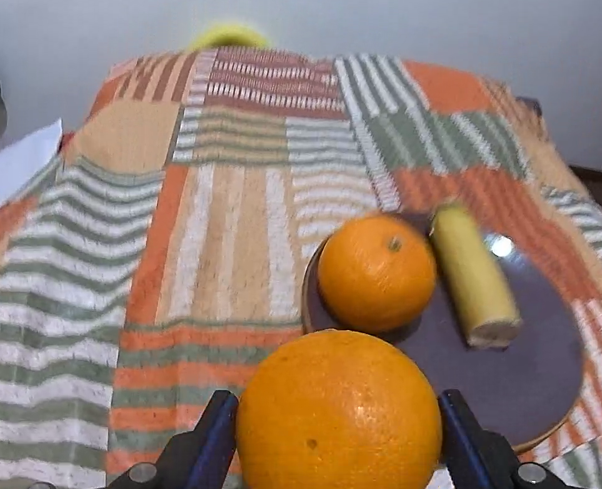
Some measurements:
Need depth of the surface at [431, 322] from the camera. No need to be exact. Reply in plain English. The z-distance from the camera to the surface at [431, 322] is 9in.
Guess how far the surface at [424, 72] is from the lens. No need to be exact. Reply in plain English. The surface at [424, 72] has a depth from the camera of 21in.
Tell me how far into the scene the surface at [549, 39] sits, measured from the camera. No need to be exact. Reply in plain English. Seen from the camera, the surface at [549, 39] lies at a depth of 45in.
Tell me if the surface at [559, 244] is farther away than the surface at [39, 376]. Yes.
The surface at [462, 295] and the surface at [424, 72]: distance? No need to be exact. Reply in plain English. As the crow flies, the surface at [462, 295] to the surface at [424, 72] is 17in.
How far does the surface at [274, 149] lie from the point of view of this shot? No need to be exact. Reply in plain English. The surface at [274, 149] is at a depth of 16in.
